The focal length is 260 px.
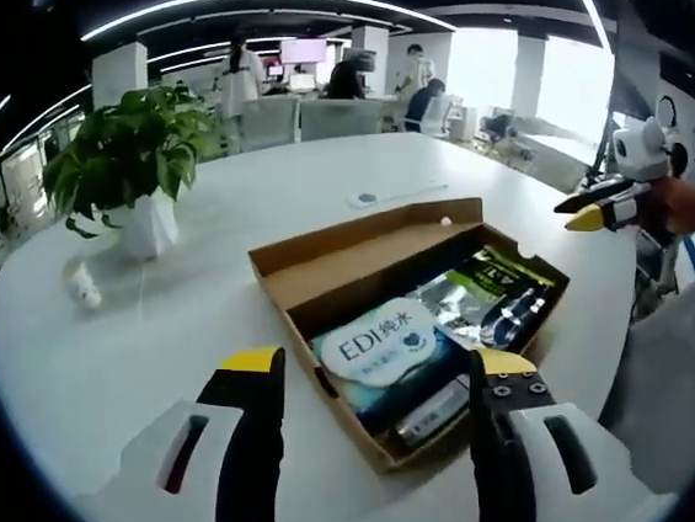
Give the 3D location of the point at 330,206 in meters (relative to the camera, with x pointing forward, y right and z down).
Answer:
(0.546, -0.037, -0.115)

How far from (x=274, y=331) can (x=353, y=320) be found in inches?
4.47

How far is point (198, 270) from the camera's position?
0.385m

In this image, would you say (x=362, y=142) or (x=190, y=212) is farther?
(x=362, y=142)

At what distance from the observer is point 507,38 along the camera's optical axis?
2.962 meters

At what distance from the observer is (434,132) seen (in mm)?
2874

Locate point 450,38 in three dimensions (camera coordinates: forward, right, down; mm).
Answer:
(3936, 2213, -4980)

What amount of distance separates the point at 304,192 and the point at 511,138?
457.3cm

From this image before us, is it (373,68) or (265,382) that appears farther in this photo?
(373,68)

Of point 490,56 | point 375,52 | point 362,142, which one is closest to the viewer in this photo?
point 362,142

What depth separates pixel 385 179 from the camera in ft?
2.197

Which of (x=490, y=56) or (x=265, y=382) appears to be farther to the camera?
(x=490, y=56)

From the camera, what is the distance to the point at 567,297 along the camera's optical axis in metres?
0.320

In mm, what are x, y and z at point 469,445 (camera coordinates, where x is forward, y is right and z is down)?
(185, 110, 182)

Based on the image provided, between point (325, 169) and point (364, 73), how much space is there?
370.4cm

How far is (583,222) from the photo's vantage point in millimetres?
202

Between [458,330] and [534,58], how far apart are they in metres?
5.620

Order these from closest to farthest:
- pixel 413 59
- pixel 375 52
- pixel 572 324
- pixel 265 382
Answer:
1. pixel 265 382
2. pixel 572 324
3. pixel 413 59
4. pixel 375 52

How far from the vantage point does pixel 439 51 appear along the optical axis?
428.1 cm

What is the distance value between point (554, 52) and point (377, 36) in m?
4.300

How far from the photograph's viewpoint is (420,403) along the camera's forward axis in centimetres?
20.4

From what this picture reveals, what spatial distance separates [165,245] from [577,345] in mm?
710

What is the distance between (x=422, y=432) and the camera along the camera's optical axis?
18.2cm
